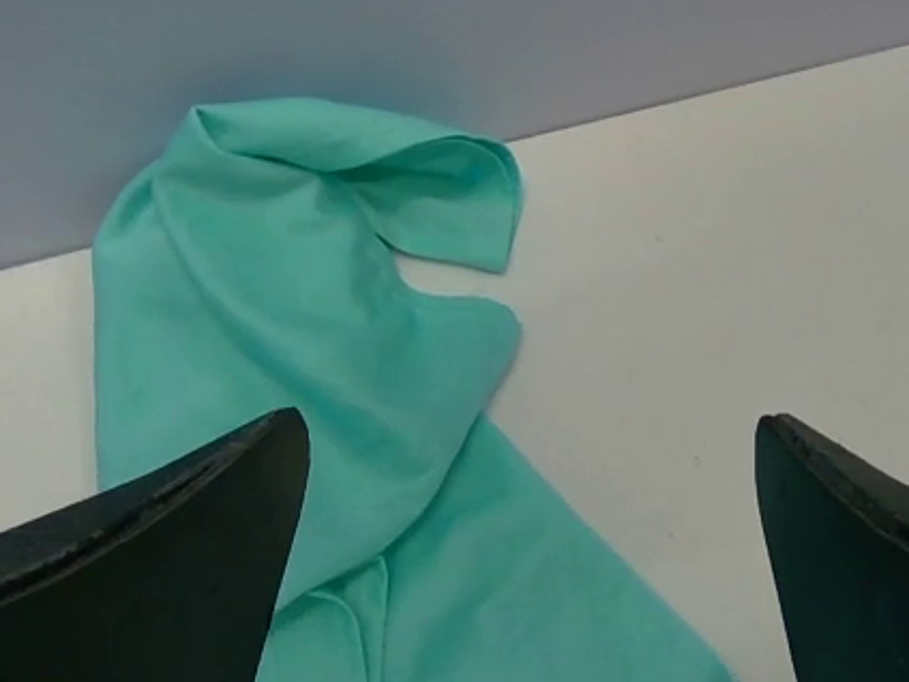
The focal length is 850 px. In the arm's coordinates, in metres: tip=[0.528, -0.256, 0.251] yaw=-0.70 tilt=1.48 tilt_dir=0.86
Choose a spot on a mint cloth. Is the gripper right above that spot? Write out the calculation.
Mint cloth: at (472, 676)
Going straight down, the gripper lands at: (491, 680)
Error right in the image ≈ -0.007 m
Error up in the image ≈ 0.002 m
Image right, in the arm's axes = (cos(yaw), sin(yaw)) = (cos(-0.70), sin(-0.70)) = (0.765, -0.644)
Image up, in the arm's axes = (-sin(yaw), cos(yaw)) = (0.644, 0.765)
Move = error right * image right + error up * image up = -0.007 * (0.765, -0.644) + 0.002 * (0.644, 0.765) = (-0.004, 0.006) m
Goal = tip + move = (0.528, -0.256) + (-0.004, 0.006) = (0.524, -0.250) m
Distance to move = sqrt((-0.004)^2 + 0.006^2) = 0.007 m
Lined up (within 0.02 m)? 0.007 < 0.02, so yes
